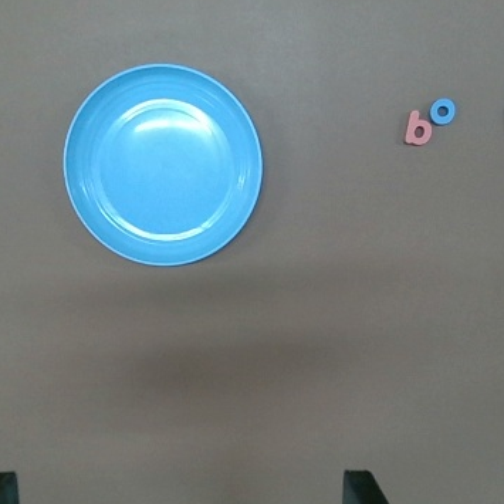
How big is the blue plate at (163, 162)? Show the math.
True size ~ 19.8 cm
Edges: (163, 64), (163, 264)
Apparent size = 264 - 64 = 200 px
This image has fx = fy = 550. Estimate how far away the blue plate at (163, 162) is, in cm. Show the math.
Depth = focal length * true size / apparent size = 550 * 19.8 / 200 = 54.5 cm
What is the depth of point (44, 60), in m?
0.548
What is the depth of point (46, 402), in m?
0.629
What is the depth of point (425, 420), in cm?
62.8
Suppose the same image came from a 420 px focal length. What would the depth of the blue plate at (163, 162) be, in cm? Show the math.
Depth = focal length * true size / apparent size = 420 * 19.8 / 200 = 41.6 cm
